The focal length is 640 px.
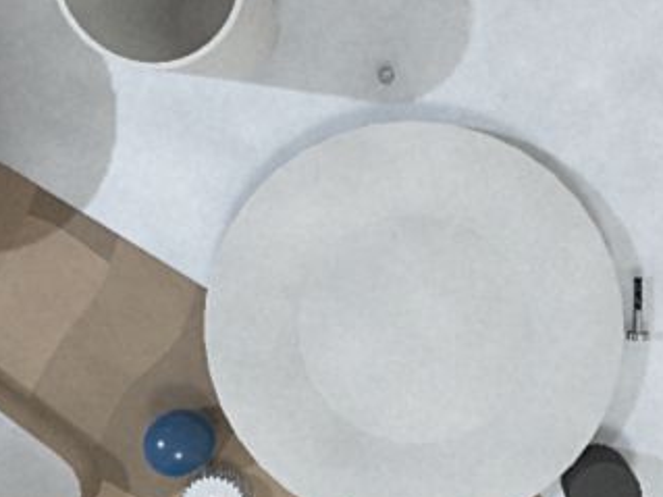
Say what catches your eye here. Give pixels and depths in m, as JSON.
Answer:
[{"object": "ball", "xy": [179, 443], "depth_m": 0.403}, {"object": "plate", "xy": [414, 327], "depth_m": 0.407}, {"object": "bolt", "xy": [637, 315], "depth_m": 0.375}, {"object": "cap", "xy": [601, 489], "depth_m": 0.366}]

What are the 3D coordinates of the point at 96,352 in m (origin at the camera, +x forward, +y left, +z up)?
(0.452, 0.148, -0.069)

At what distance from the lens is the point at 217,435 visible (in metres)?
0.442

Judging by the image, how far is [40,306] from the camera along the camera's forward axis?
0.456 metres

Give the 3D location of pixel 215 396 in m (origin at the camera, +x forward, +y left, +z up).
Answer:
(0.440, 0.073, -0.098)

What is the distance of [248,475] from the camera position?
1.444 feet

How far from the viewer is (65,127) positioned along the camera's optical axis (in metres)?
0.445

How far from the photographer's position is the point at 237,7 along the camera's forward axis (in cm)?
31.3

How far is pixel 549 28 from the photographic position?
1.256ft

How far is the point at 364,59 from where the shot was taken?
1.332ft

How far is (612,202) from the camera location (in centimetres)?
38.3
